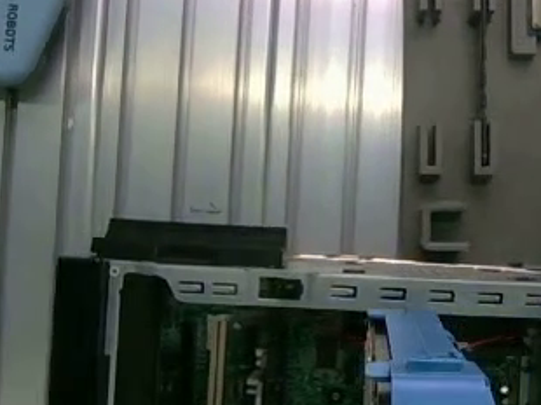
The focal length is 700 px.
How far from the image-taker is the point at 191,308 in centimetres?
47.3

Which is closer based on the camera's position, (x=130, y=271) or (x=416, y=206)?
(x=130, y=271)

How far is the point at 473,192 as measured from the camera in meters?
0.468

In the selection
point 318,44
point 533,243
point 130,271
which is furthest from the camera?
point 318,44

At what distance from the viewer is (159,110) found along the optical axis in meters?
0.505

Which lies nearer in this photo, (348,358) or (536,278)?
(536,278)

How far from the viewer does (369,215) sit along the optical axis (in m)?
0.484

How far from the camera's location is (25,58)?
47.9cm

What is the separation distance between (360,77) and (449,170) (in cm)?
9.2

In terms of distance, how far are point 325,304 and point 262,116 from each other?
0.712ft

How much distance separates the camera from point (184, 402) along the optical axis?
0.470 m

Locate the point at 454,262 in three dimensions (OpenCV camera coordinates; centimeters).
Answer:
(12.6, 4.1, 46.5)

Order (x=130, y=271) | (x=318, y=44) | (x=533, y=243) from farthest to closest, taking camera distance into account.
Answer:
(x=318, y=44)
(x=533, y=243)
(x=130, y=271)

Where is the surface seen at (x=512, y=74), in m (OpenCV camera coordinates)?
(0.168, -0.090, 0.467)

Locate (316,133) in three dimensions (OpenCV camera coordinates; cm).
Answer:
(3.3, -4.8, 49.1)

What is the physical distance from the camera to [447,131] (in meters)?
0.472

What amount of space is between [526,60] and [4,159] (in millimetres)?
373

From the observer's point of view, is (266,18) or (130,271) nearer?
(130,271)

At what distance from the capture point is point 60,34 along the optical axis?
51.7cm

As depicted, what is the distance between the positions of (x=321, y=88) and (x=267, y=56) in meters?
0.044

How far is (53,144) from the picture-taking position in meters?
0.514

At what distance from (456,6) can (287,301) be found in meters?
0.271

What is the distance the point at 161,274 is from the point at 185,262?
0.53 inches
